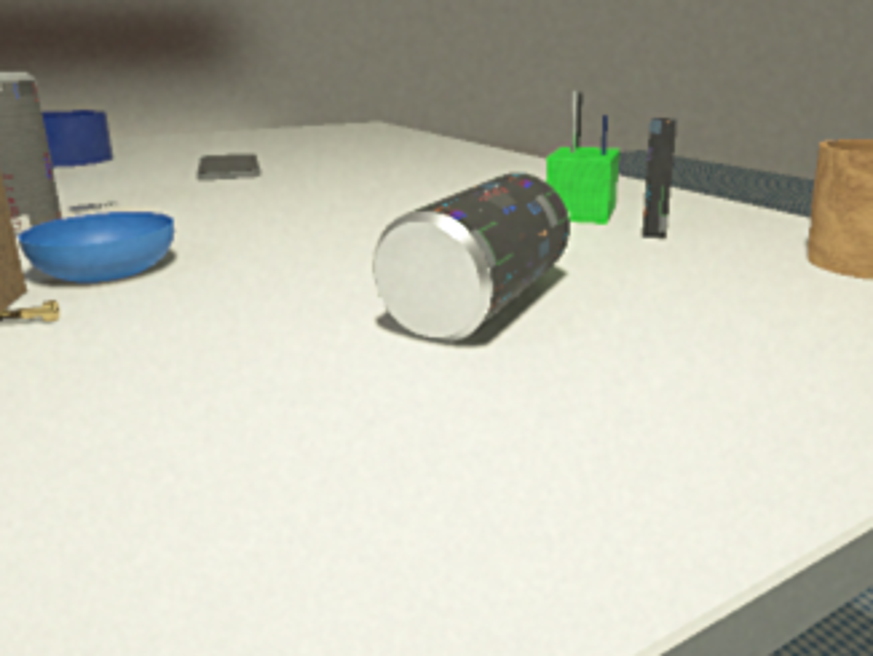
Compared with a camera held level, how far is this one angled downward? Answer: 23 deg
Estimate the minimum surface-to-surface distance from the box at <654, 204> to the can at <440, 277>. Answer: 11.8 centimeters
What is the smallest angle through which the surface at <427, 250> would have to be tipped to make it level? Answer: 90 deg
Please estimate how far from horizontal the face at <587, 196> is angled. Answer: 90 deg
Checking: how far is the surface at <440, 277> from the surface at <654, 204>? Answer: 24.5 centimeters
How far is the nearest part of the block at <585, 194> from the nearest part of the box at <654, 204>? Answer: 2.9 centimeters
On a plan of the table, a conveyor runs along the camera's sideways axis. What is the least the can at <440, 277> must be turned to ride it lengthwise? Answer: 61 deg
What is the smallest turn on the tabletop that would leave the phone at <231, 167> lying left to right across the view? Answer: 73 deg
